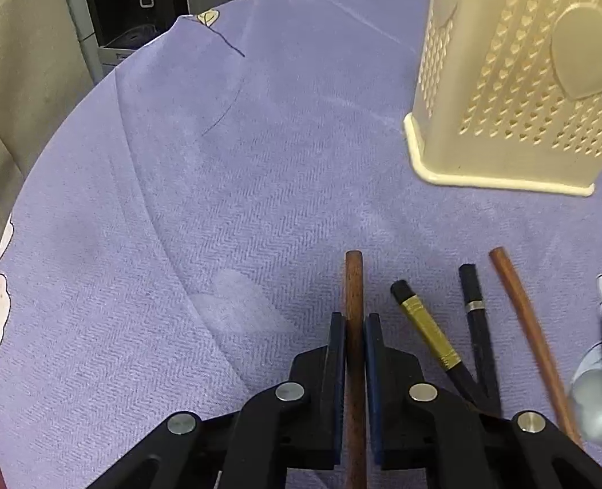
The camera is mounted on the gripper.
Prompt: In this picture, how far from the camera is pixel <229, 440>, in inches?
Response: 2.6 in

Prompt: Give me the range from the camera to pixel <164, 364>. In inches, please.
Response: 5.3 in

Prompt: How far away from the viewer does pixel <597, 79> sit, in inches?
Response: 4.2 in

